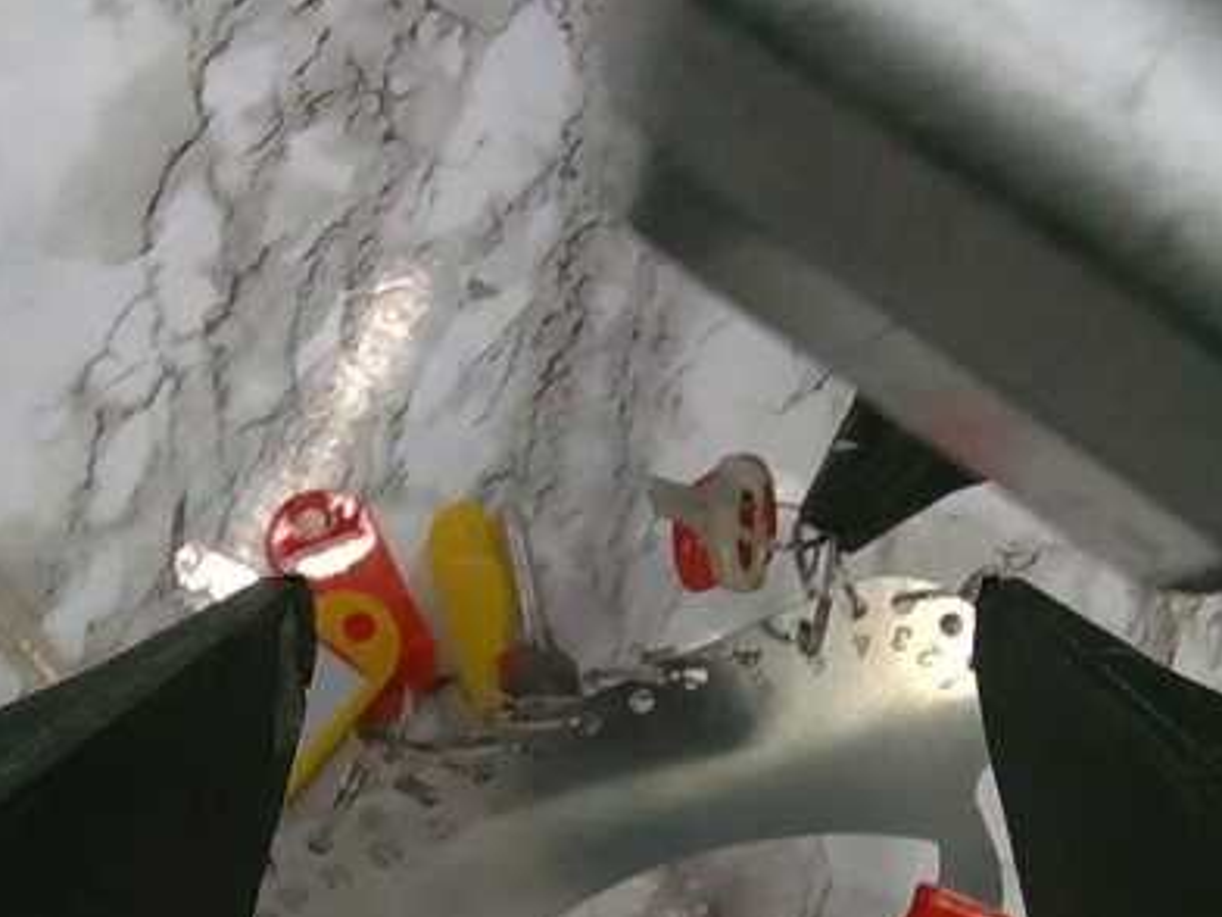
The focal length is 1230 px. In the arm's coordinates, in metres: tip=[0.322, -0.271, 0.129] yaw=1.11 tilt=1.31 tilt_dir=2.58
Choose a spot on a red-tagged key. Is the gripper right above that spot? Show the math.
Red-tagged key: pixel (325, 541)
Where the gripper would land: (503, 724)
Error right in the image ≈ -0.032 m
Error up in the image ≈ 0.041 m
Image right, in the arm's axes = (cos(yaw), sin(yaw)) = (cos(1.11), sin(1.11)) = (0.445, 0.896)
Image up, in the arm's axes = (-sin(yaw), cos(yaw)) = (-0.896, 0.445)
Move = error right × image right + error up × image up = -0.032 × (0.445, 0.896) + 0.041 × (-0.896, 0.445) = (-0.051, -0.010) m
New position = tip + move = (0.322, -0.271) + (-0.051, -0.010) = (0.271, -0.281) m
Distance to move = √((-0.051)² + (-0.010)²) = 0.052 m
Lined up (within 0.02 m)? 0.052 ≥ 0.02, so no
